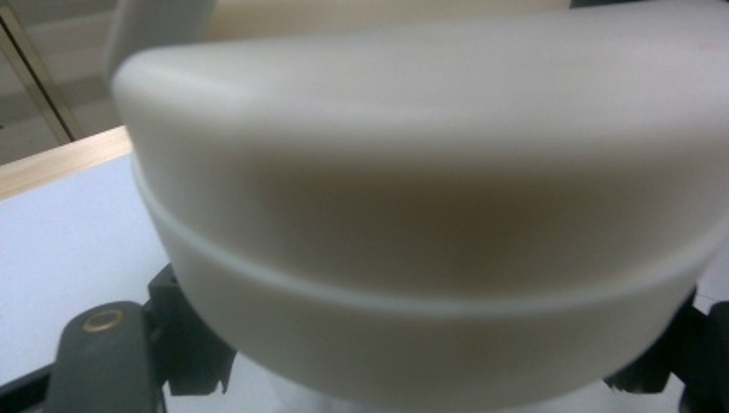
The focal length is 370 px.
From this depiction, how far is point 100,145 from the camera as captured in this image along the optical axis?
309 mm

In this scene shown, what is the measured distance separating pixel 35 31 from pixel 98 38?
14.8 cm

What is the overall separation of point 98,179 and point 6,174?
0.116 meters

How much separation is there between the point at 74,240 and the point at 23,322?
0.048 metres

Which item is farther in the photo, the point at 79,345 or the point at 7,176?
the point at 7,176

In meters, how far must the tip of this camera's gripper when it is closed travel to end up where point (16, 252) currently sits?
0.191

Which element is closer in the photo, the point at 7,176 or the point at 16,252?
the point at 16,252

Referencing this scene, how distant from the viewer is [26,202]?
21.0 cm

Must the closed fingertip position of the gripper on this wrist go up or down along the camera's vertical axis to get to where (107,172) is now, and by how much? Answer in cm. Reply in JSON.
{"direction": "up", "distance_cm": 2.9}

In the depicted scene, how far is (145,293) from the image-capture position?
0.158 metres

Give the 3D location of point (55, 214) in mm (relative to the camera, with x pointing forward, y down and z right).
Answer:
(202, 4, -168)

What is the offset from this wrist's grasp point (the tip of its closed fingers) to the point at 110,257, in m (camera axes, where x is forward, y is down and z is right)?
(0.062, 0.016, -0.130)

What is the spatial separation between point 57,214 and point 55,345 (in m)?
0.093

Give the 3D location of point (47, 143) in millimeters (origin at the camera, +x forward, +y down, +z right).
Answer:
(1109, -189, -951)

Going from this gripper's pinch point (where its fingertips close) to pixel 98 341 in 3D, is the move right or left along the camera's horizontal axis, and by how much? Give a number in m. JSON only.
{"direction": "left", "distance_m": 0.049}

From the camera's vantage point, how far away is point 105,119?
1.209 metres

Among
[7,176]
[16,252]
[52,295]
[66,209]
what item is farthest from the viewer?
[7,176]

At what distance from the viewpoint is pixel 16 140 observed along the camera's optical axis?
3.437 ft

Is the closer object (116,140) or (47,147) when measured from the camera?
(116,140)

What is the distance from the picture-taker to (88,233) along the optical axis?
0.619ft

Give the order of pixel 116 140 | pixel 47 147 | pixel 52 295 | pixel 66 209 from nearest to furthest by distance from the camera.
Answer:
pixel 52 295
pixel 66 209
pixel 116 140
pixel 47 147

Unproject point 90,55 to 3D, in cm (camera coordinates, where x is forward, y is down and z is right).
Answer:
(111.2, -45.4, -82.5)

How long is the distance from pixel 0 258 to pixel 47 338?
0.215ft

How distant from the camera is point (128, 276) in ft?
0.545

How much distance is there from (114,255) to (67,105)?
1.260 m

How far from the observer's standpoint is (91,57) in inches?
43.91

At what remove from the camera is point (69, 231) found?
191 millimetres
